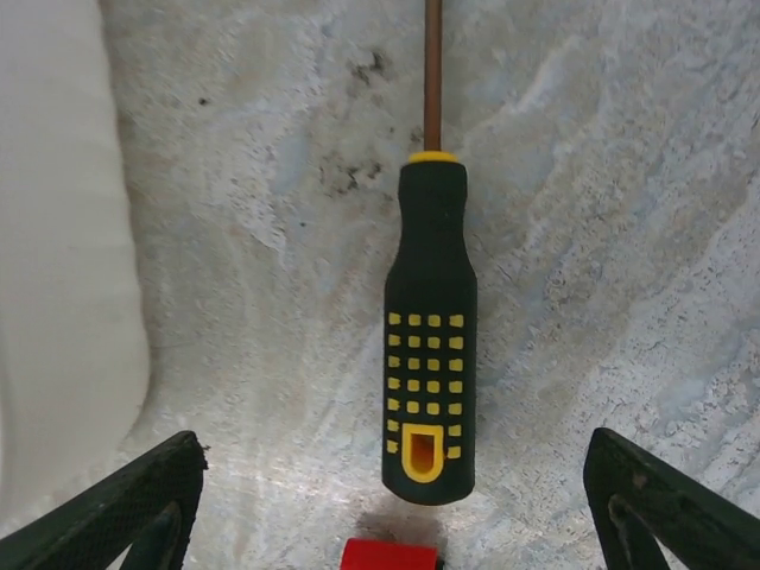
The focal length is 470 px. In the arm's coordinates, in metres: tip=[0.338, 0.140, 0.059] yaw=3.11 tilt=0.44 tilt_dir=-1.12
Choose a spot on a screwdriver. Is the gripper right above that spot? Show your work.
Screwdriver: pixel (431, 333)
Where the gripper would land: (414, 416)
Offset right in the image ≈ 0.004 m
Offset up in the image ≈ 0.021 m
Image right, in the arm's axes = (cos(yaw), sin(yaw)) = (cos(3.11), sin(3.11)) = (-1.000, 0.032)
Image up, in the arm's axes = (-sin(yaw), cos(yaw)) = (-0.032, -1.000)
Move = offset right * image right + offset up * image up = 0.004 * (-1.000, 0.032) + 0.021 * (-0.032, -1.000) = (-0.005, -0.021) m
Target = tip + move = (0.338, 0.140) + (-0.005, -0.021) = (0.333, 0.119) m
Length of the move = sqrt((-0.005)^2 + (-0.021)^2) = 0.022 m
Lined up (within 0.02 m)? 0.022 >= 0.02, so no
